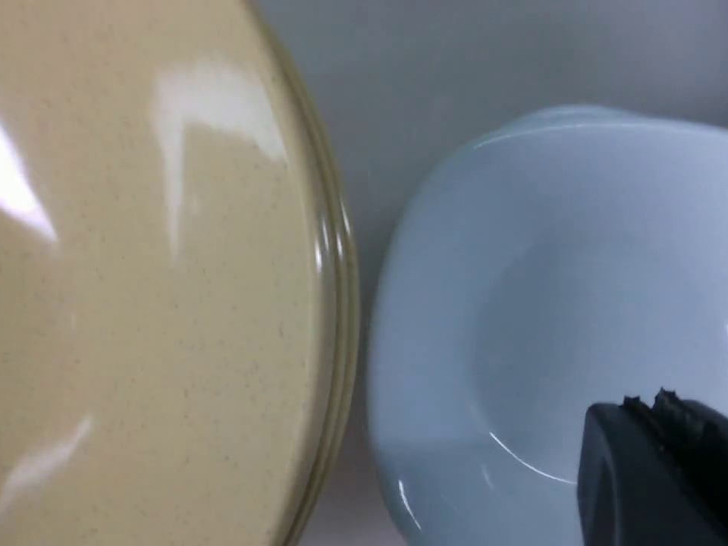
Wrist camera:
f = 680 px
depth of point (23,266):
19 centimeters.
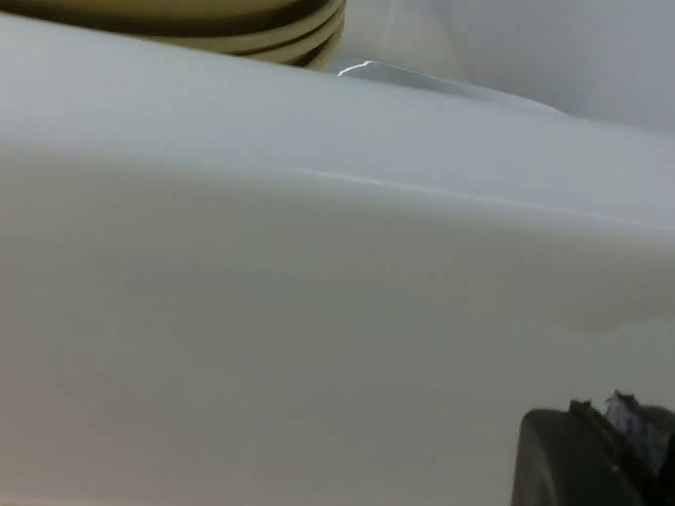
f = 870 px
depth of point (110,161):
14 centimeters.
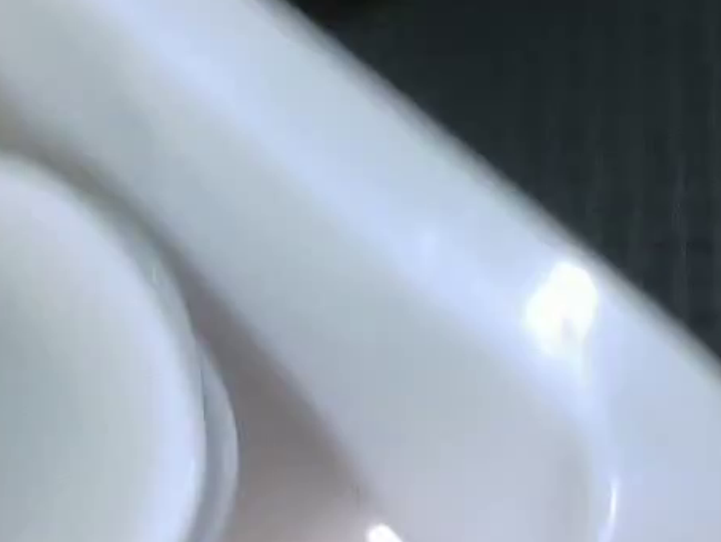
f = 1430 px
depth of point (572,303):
21 centimeters.
